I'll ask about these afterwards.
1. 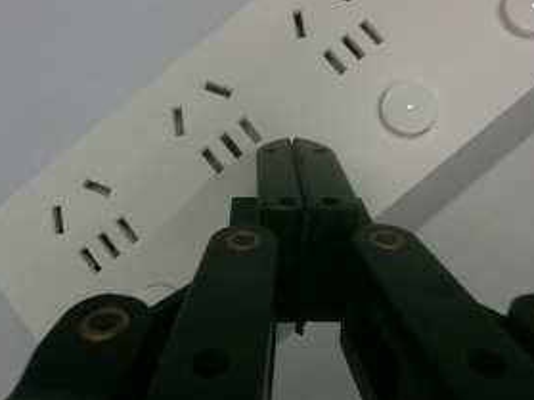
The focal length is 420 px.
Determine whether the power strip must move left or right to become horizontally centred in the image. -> right
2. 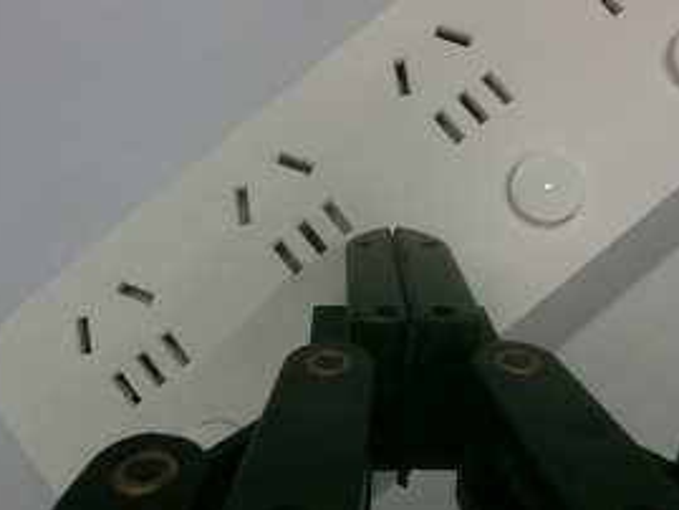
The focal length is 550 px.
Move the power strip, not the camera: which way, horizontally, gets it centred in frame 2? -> right
